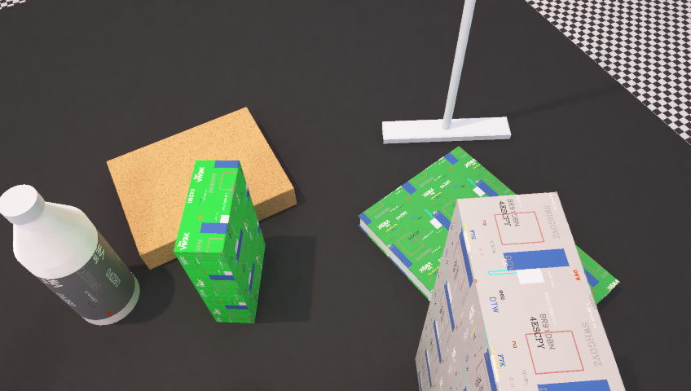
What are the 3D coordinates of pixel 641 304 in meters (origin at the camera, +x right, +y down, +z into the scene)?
(0.307, 0.113, 0.565)

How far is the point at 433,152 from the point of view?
2.241 feet

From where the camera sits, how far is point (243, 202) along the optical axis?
1.650ft

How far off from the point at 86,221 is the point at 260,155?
0.218 metres

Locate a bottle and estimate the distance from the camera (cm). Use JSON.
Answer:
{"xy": [69, 256], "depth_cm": 46.3}

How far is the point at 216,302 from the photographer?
522mm

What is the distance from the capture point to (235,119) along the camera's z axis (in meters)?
0.677

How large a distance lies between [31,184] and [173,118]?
190 mm

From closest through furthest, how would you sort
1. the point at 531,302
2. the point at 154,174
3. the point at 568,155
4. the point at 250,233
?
the point at 531,302, the point at 250,233, the point at 154,174, the point at 568,155

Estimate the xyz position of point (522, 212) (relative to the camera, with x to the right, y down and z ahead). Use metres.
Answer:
(0.096, 0.009, 0.294)

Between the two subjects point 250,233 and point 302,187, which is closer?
point 250,233

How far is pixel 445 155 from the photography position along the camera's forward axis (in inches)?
26.79

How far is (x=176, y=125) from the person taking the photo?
719 millimetres

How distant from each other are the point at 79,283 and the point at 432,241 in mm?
349

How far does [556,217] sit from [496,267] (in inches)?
1.85

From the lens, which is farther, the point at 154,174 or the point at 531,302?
the point at 154,174

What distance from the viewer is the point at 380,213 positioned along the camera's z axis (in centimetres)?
61.0

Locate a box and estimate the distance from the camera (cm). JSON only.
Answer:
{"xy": [169, 173], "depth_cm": 63.3}

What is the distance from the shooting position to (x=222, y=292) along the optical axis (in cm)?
50.0
